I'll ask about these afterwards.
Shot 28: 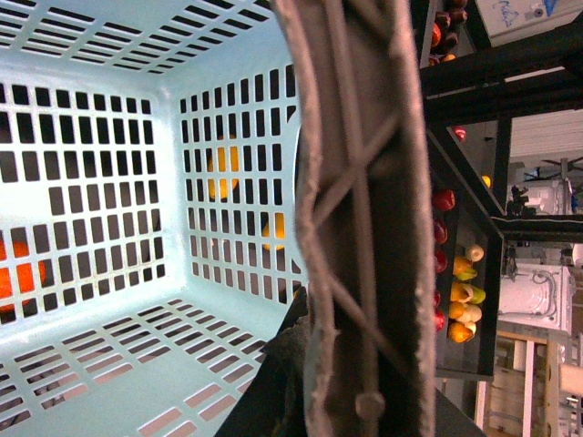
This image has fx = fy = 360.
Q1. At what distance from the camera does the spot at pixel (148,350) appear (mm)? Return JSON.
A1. {"result_mm": 275}

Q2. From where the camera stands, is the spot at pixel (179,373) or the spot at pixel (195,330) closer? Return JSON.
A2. {"result": "spot at pixel (179,373)"}

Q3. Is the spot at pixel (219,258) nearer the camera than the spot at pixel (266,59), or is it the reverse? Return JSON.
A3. {"result": "spot at pixel (266,59)"}

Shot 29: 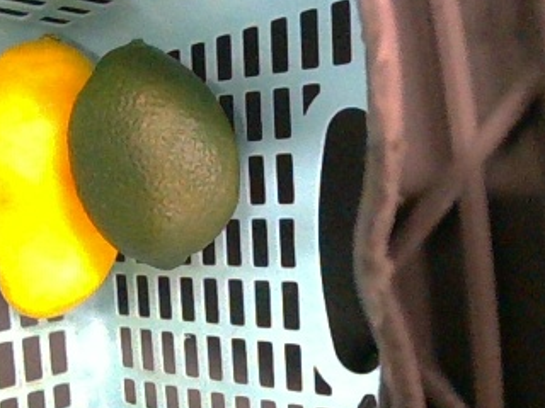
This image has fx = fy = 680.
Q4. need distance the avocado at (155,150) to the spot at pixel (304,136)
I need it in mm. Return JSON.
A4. {"result_mm": 55}

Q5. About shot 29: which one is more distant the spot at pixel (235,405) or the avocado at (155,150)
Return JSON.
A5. {"result": "spot at pixel (235,405)"}

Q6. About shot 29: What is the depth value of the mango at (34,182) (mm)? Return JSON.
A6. {"result_mm": 268}

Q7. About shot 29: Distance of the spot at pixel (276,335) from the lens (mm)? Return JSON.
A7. {"result_mm": 283}

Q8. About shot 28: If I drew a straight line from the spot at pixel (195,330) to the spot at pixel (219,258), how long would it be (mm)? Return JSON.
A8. {"result_mm": 66}

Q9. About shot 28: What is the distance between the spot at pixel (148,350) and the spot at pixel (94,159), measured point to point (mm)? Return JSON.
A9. {"result_mm": 158}

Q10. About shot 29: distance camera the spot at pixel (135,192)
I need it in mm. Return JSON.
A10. {"result_mm": 258}

